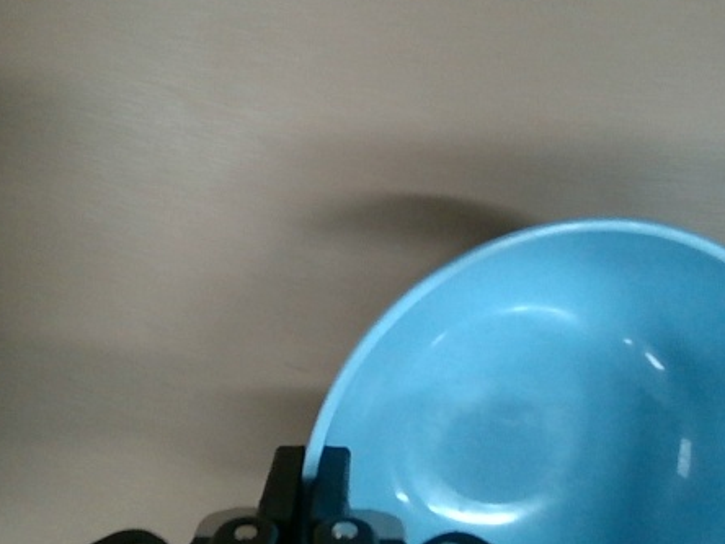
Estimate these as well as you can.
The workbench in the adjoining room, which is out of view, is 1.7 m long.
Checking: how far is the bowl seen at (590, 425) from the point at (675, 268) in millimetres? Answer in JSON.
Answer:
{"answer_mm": 56}
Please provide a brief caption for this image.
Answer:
Black gripper at a blue bowl's rim
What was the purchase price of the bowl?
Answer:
The photo cannot show this.
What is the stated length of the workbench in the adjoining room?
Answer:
The workbench is stated to be 1.7 m long.
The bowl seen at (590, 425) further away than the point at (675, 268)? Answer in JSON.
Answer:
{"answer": true}
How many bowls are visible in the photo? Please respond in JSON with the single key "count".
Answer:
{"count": 1}
